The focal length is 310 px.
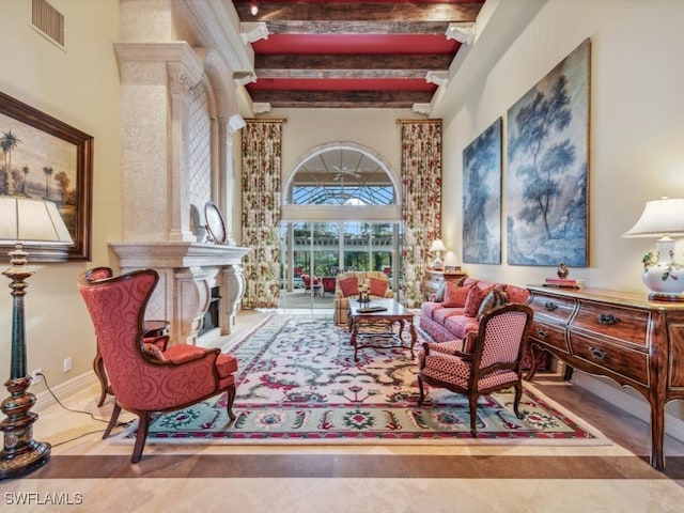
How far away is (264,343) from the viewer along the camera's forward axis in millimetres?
4801

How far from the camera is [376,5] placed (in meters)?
4.82

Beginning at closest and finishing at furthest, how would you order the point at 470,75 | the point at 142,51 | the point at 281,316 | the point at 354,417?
the point at 354,417 < the point at 142,51 < the point at 470,75 < the point at 281,316

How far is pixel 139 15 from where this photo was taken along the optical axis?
12.4 feet

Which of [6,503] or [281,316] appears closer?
[6,503]

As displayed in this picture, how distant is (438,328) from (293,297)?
462cm

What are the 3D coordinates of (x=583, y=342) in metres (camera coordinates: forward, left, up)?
(2.51, -1.92, -0.69)

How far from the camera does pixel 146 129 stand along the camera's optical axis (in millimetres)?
3814

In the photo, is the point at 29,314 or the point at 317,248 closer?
the point at 29,314

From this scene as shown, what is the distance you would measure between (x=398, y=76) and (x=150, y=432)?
6.89 m

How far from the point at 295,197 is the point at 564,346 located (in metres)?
6.58

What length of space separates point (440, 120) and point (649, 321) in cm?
695

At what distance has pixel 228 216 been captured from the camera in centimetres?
573

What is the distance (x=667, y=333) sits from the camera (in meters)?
1.96

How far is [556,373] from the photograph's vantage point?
11.8 feet

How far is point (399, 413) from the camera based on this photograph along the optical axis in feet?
8.88

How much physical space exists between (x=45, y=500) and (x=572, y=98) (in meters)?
5.33

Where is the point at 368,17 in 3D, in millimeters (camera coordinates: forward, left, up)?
(4844, -403, 3678)

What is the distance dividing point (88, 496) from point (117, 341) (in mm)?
852

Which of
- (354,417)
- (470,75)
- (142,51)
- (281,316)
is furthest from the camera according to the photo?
(281,316)

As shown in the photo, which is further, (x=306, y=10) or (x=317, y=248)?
(x=317, y=248)

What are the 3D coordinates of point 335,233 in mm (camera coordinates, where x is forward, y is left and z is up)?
(8016, 177, 585)

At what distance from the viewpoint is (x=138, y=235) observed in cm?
381
